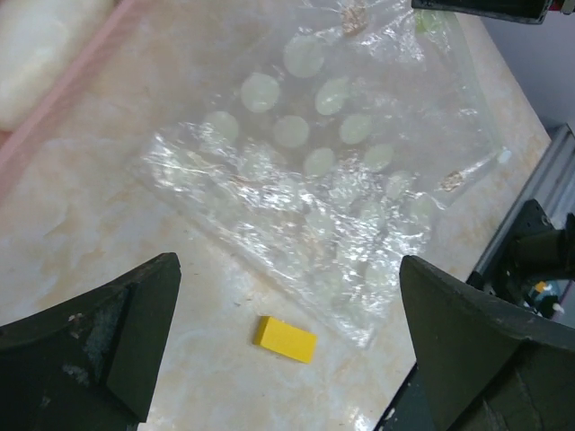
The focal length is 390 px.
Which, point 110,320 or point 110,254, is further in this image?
point 110,254

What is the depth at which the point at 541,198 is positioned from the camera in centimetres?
58.2

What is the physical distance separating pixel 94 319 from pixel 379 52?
46.5cm

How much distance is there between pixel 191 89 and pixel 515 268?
0.445m

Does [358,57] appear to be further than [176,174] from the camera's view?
Yes

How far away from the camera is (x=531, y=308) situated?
1.677ft

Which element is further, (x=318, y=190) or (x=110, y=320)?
(x=318, y=190)

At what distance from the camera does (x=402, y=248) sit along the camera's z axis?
0.421 meters

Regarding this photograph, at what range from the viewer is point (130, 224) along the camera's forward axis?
11.36 inches

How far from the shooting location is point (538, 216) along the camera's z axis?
551 mm

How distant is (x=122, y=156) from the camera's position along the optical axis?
29.5 centimetres

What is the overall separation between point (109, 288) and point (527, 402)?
100mm

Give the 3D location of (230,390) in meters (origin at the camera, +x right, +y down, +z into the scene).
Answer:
(-0.045, 0.136, 0.301)

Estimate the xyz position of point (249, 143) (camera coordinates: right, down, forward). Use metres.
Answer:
(-0.035, -0.066, 0.353)

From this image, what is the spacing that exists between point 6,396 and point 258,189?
29.2cm

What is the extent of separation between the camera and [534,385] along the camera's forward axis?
6.7cm

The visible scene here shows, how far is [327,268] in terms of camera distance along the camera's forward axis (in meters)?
0.368

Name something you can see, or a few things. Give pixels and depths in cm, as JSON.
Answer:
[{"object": "bag", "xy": [322, 180], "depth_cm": 38.5}, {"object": "yellow block", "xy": [286, 338], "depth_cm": 32.0}]
